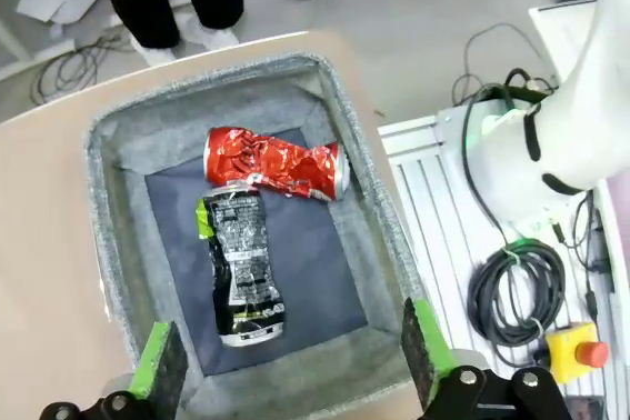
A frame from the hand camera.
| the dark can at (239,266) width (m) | 0.05 |
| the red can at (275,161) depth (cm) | 35 |
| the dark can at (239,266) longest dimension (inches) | 5 |
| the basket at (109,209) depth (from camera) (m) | 0.32 |
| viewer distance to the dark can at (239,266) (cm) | 33 |
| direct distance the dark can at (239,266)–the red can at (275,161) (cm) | 10 |
